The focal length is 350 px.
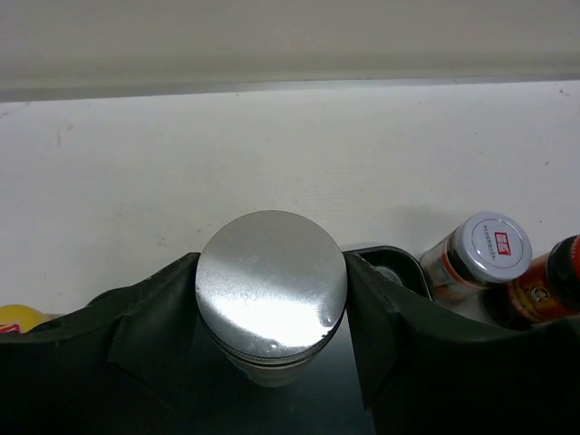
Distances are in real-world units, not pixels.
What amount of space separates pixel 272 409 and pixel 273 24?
427 mm

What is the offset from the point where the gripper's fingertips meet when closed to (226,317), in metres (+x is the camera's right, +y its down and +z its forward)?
(-0.015, 0.016, -0.027)

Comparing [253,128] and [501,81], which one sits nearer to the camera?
[253,128]

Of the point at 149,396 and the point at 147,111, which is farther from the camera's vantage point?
the point at 147,111

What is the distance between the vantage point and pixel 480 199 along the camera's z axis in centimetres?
42.7

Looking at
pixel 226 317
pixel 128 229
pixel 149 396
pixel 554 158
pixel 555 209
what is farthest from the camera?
pixel 554 158

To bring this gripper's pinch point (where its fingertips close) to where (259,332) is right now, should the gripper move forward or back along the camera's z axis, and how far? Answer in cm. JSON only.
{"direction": "back", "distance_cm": 3.0}

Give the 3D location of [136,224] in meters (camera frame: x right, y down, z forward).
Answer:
(-0.163, 0.002, 0.392)

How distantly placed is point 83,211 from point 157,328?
355mm

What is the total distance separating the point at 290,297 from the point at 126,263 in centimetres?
30.0

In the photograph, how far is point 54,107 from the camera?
0.452 m

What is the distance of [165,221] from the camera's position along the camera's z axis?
15.53 inches

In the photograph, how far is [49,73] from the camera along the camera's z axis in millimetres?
466

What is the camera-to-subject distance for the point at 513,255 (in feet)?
0.973

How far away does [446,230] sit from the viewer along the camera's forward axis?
408 mm

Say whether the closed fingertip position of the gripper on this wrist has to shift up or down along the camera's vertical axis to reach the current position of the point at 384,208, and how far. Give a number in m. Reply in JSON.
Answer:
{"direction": "up", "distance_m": 0.033}

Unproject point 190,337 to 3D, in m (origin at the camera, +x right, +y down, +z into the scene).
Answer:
(-0.034, 0.043, 0.131)

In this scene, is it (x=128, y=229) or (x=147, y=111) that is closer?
(x=128, y=229)

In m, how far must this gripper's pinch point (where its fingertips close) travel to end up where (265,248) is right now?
0.016

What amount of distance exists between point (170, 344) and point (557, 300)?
312 mm

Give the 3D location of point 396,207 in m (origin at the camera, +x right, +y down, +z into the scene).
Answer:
(0.134, -0.017, 0.416)

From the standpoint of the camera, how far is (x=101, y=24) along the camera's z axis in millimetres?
409

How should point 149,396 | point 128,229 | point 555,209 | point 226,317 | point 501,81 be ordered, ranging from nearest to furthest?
1. point 149,396
2. point 226,317
3. point 128,229
4. point 555,209
5. point 501,81

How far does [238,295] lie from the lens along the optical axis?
0.126m

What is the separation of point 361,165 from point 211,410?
0.315m

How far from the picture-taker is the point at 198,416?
1.048 feet

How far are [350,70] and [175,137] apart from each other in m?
0.264
